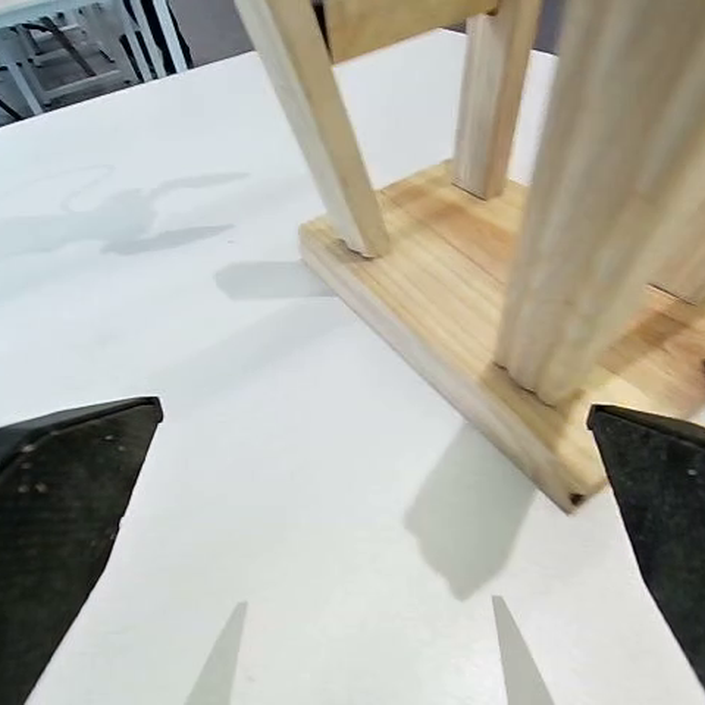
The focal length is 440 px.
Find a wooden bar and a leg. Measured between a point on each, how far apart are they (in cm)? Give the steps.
Wooden bar: at (503, 35), depth ~ 22.6 cm
Leg: at (284, 30), depth ~ 16.1 cm
Difference across the image ~ 10.8 cm
Depth difference = 22.6 - 16.1 = 6.5 cm
Distance = sqrt(difference across the image**2 + depth difference**2) = sqrt(10.8**2 + 6.5**2) = 12.6 cm
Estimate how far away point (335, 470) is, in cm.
19.6
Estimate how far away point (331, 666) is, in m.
0.149
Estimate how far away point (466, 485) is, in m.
0.186
